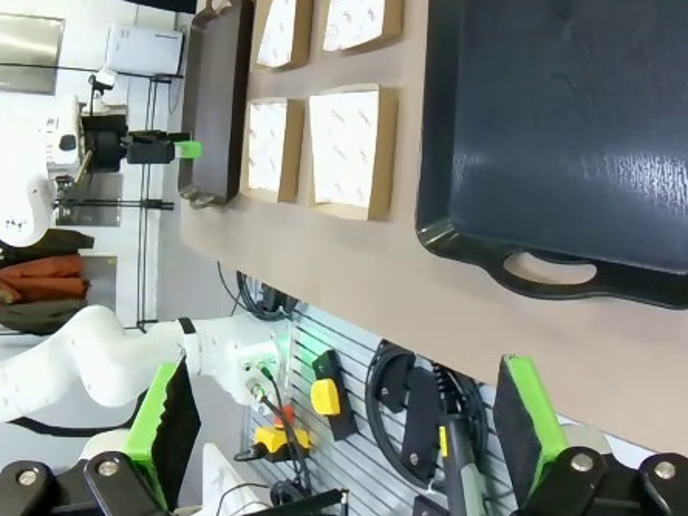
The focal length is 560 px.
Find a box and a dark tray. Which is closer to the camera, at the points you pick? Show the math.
Box: at (353, 118), depth ≈ 62.9 cm
Dark tray: at (580, 81), depth ≈ 39.1 cm
Compare the depths: 39.1 < 62.9
Closer: dark tray
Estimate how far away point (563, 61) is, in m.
0.403
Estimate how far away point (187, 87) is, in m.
1.147
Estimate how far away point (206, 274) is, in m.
3.440
